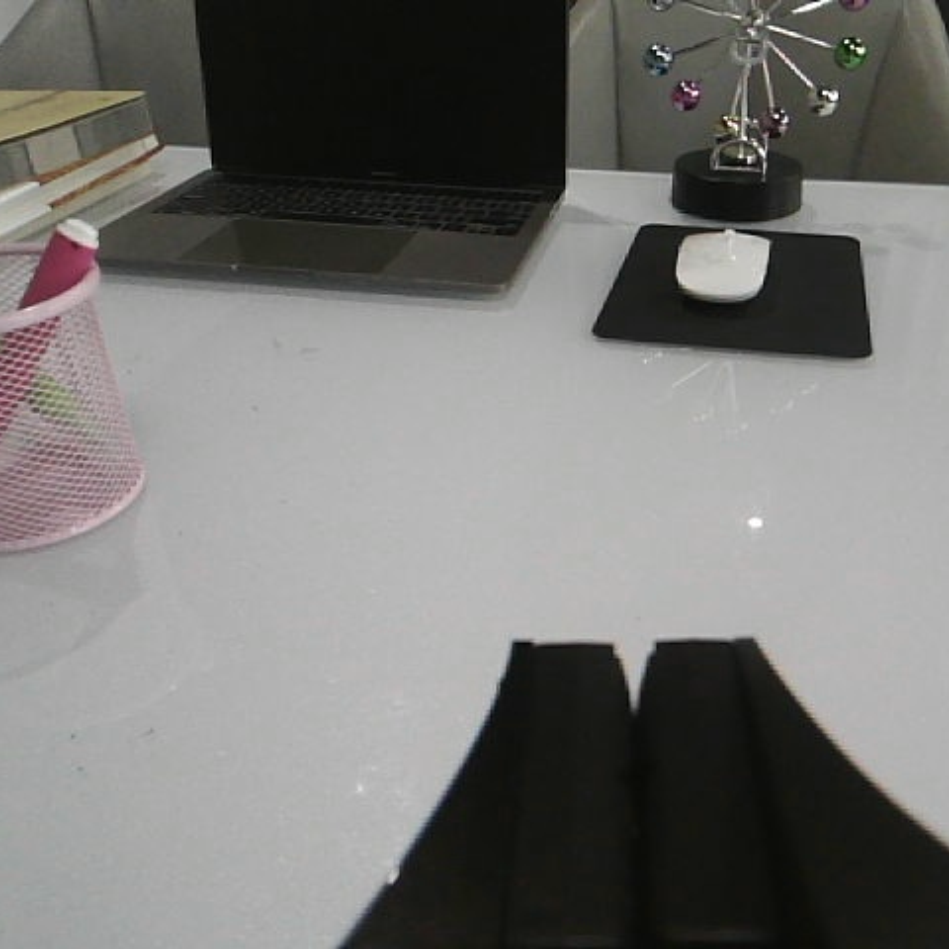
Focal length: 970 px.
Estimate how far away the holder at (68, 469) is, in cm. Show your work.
True size ≈ 10.2 cm
Edges: (68, 291), (68, 536)
Apparent size = 536 − 291 = 245 px
Depth = focal length × true size / apparent size = 970 × 10.2 / 245 = 40.4 cm
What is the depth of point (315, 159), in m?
0.81
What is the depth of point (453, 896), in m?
0.07
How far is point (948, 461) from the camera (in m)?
0.47
